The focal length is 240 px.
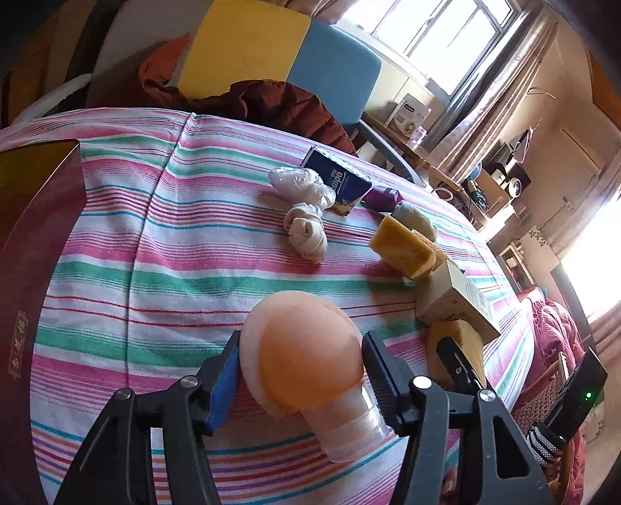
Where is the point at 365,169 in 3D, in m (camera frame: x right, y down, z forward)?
(0.119, -0.198, 0.424)

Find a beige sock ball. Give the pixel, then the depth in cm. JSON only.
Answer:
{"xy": [417, 218], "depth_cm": 28.1}

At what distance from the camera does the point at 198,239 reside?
0.16m

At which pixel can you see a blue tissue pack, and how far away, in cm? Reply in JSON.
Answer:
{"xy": [338, 181], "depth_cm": 23.8}

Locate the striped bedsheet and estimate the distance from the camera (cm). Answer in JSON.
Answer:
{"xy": [163, 249], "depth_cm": 13.9}

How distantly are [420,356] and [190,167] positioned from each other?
284 millimetres

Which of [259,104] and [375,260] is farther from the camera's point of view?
[259,104]

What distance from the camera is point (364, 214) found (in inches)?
11.80

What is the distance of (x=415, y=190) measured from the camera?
517 millimetres

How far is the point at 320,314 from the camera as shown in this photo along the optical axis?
11.3cm

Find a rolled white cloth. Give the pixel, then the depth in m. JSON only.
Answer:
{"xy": [307, 231], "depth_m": 0.178}

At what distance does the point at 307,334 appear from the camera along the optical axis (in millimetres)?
104

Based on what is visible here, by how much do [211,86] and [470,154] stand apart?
164.9cm

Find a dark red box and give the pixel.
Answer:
(35, 218)

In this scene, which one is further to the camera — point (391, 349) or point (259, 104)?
point (259, 104)

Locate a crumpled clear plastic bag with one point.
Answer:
(303, 185)

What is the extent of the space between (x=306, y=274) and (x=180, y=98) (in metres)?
0.56

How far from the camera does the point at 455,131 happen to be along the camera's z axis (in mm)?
1200

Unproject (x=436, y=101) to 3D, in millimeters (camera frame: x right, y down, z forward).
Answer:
(903, -1157, 1138)

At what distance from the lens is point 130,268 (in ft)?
0.39

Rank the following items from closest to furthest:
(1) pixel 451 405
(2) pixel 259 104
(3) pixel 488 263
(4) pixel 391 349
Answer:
1. (1) pixel 451 405
2. (4) pixel 391 349
3. (2) pixel 259 104
4. (3) pixel 488 263

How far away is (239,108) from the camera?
43.8 cm

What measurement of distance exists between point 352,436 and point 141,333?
0.12 metres
